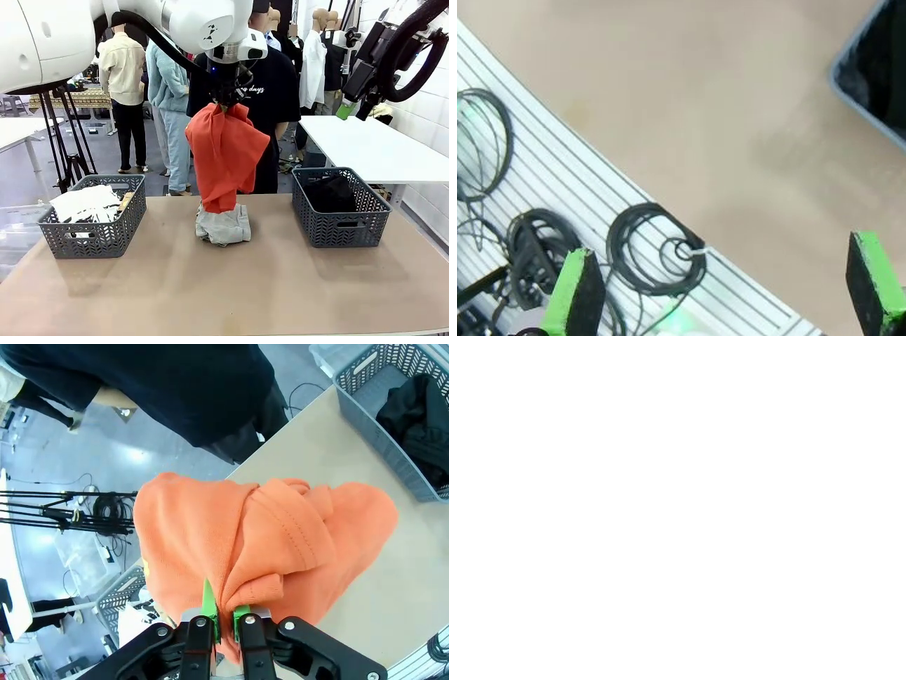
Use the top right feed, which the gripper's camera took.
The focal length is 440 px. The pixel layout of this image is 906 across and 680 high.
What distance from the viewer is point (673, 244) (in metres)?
0.743

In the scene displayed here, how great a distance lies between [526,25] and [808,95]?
1.396ft

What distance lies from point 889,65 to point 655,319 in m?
0.615

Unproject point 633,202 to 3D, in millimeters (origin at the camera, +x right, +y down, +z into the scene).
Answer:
(-85, 61, 770)

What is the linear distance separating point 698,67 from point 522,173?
0.463 meters

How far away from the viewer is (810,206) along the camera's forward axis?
21.00 inches

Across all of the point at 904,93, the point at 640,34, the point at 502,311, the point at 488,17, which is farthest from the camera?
the point at 502,311

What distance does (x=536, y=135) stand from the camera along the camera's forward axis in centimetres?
81.1

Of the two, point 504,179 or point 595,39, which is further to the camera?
point 504,179

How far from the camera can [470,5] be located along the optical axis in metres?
0.650

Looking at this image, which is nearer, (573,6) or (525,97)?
(573,6)

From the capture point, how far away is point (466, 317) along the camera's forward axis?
0.901 m

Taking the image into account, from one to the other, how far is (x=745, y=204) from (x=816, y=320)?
7.48 inches

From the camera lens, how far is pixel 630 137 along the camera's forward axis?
0.592 meters

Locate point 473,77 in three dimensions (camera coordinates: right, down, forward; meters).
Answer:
(-0.441, -0.181, 0.841)

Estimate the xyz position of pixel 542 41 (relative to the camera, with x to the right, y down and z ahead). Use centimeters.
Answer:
(-21.0, -18.2, 61.4)

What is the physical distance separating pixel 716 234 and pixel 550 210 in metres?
0.378

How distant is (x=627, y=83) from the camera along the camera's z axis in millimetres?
582

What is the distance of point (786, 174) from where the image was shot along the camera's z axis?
53.6 centimetres

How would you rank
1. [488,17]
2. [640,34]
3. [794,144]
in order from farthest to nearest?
[488,17], [640,34], [794,144]

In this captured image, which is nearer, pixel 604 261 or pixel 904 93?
pixel 904 93

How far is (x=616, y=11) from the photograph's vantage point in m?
0.571

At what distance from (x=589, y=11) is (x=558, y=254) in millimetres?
447
